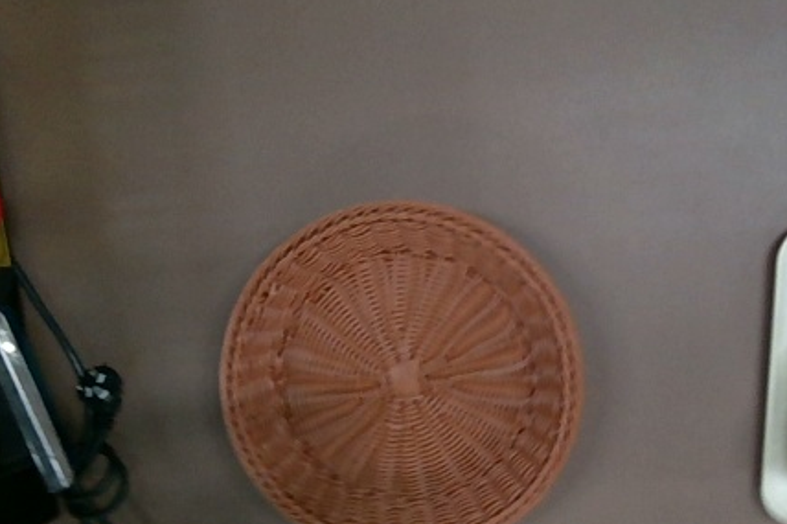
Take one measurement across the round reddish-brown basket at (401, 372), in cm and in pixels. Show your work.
Real span ≈ 29.1 cm
Opposite edges: (221, 380), (581, 380)
Span in the image = 581 - 221 = 360 px
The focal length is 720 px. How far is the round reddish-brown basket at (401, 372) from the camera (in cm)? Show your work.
Distance = focal length * real span / span in the image = 720 * 29.1 / 360 = 58.2 cm
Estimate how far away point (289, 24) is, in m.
0.585
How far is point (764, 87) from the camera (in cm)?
58.0
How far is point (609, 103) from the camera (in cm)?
58.6
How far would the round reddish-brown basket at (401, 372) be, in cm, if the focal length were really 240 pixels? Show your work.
Distance = focal length * real span / span in the image = 240 * 29.1 / 360 = 19.4 cm
